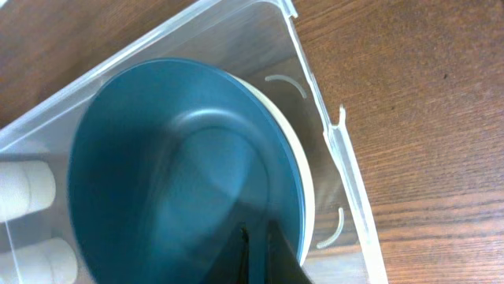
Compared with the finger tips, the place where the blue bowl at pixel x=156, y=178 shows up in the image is higher.
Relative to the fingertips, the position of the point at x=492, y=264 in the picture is lower.
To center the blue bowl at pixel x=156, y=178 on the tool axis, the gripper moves 7.3 cm left and 3.8 cm down.
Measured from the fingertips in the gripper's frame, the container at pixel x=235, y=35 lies 1.4 cm left, 6.3 cm up and 17.5 cm forward.
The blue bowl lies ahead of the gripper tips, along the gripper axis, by 9.6 cm.
